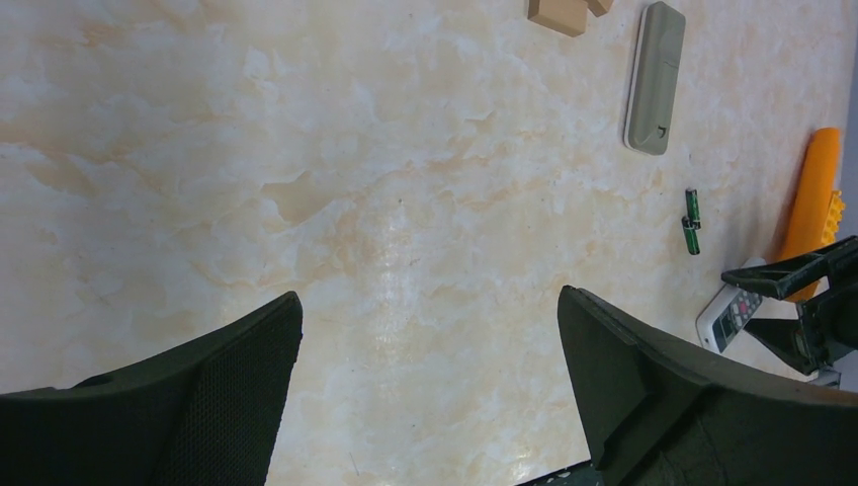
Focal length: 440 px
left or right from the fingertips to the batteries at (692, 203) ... right
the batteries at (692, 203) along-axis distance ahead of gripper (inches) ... 9.7
